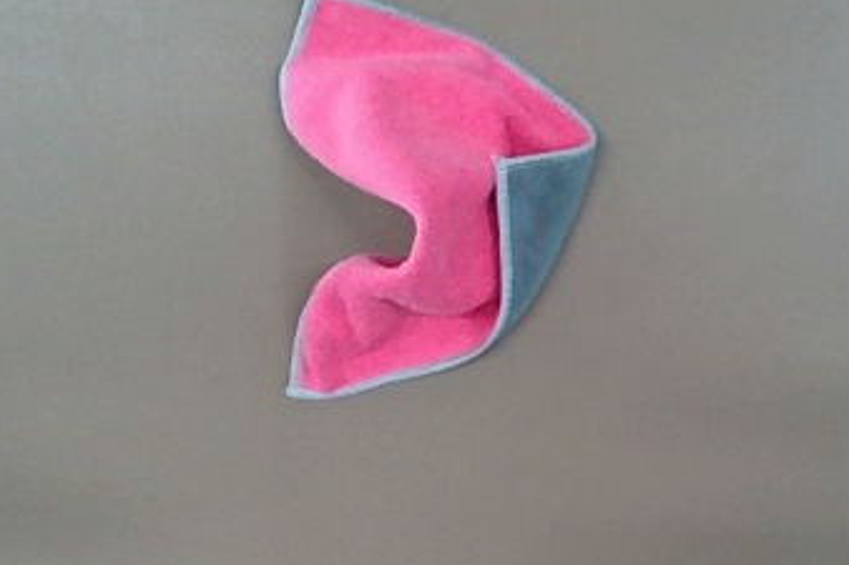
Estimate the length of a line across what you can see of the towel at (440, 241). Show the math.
Actual size ~ 18.6 cm
Endpoints: (437, 26), (443, 368)
Size in the image = sqrt((443 - 437)**2 + (368 - 26)**2) = 342 px
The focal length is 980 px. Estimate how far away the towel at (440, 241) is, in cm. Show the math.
Depth = focal length * actual size / size in the image = 980 * 18.6 / 342 = 53.3 cm
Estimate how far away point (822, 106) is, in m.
0.529
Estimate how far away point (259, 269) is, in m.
0.554
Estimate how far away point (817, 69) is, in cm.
52.4
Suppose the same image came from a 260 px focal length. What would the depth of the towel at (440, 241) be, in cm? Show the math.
Depth = focal length * actual size / size in the image = 260 * 18.6 / 342 = 14.1 cm
